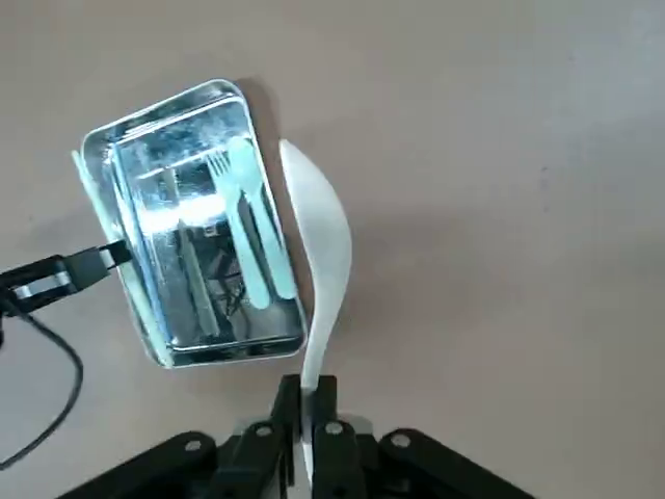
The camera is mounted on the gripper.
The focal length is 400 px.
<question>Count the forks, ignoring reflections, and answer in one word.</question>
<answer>One</answer>
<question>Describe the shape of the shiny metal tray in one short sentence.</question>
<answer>The tray is rectangular with rounded corners.</answer>
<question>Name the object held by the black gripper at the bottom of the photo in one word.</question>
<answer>Spoon</answer>
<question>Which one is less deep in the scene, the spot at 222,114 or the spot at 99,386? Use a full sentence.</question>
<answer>Between the spot at 222,114 and the spot at 99,386, the one more in the foreground is the spot at 222,114.</answer>
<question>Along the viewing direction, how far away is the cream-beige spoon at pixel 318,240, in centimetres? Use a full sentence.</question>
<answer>From where the picture was taken, the cream-beige spoon at pixel 318,240 is about 14.4 centimeters away.</answer>
